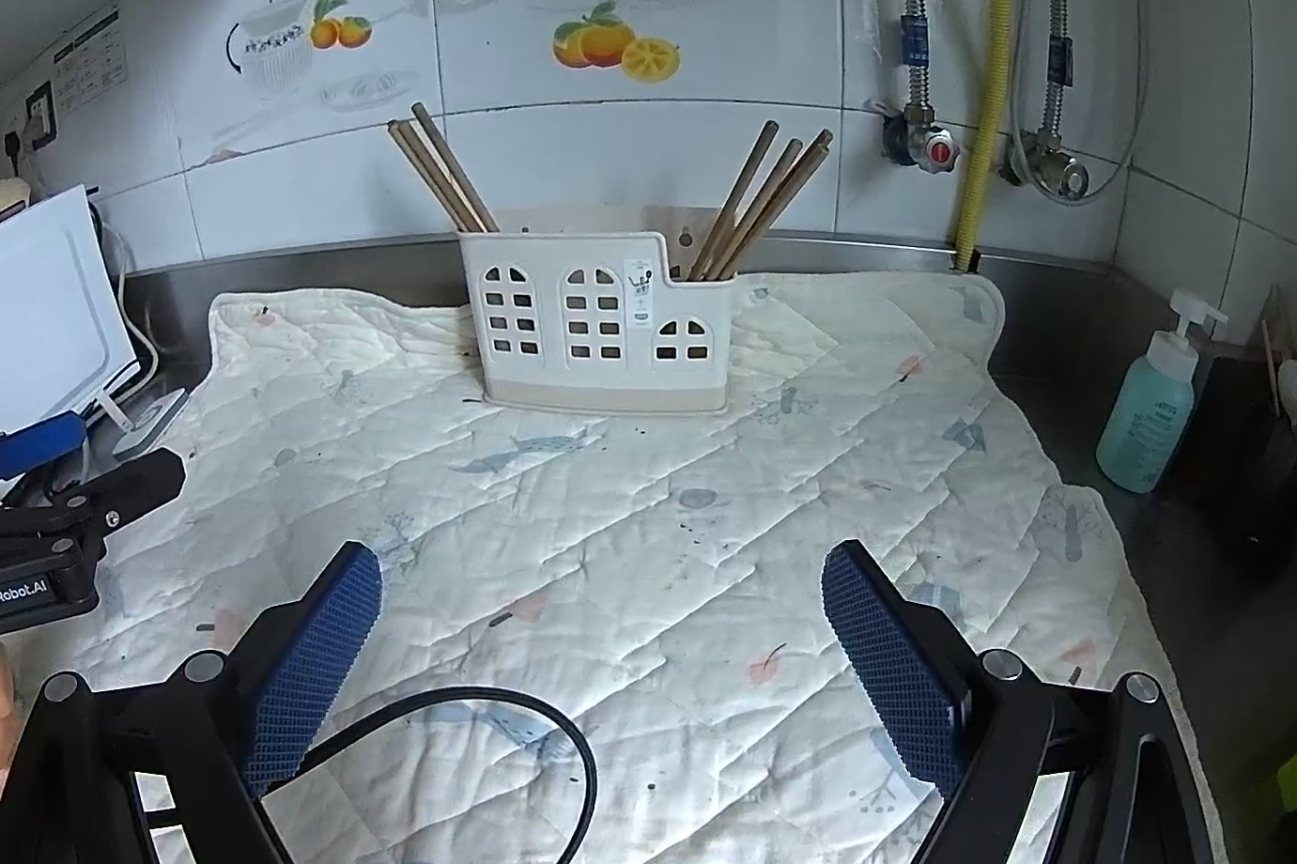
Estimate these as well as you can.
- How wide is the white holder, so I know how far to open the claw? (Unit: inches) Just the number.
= 7.4
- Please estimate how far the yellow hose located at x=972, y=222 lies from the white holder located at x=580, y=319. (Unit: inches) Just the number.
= 13.7
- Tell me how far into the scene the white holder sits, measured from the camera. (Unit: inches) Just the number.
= 15.9
